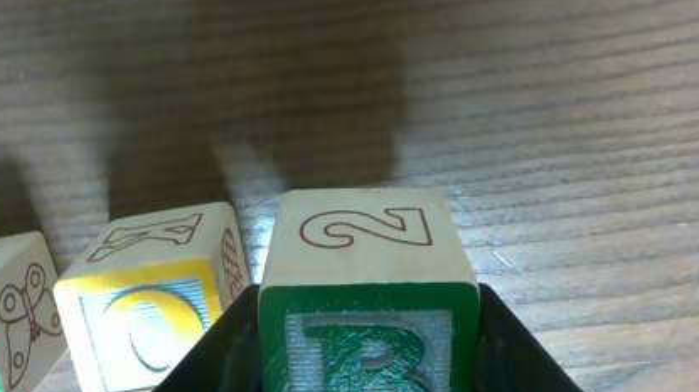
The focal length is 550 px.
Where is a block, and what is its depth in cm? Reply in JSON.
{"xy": [371, 298], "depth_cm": 7.3}
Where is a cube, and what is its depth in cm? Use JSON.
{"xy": [149, 286], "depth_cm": 10.0}
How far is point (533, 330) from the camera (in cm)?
14.5
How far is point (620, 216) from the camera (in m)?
0.14
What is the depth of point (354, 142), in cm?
13.0
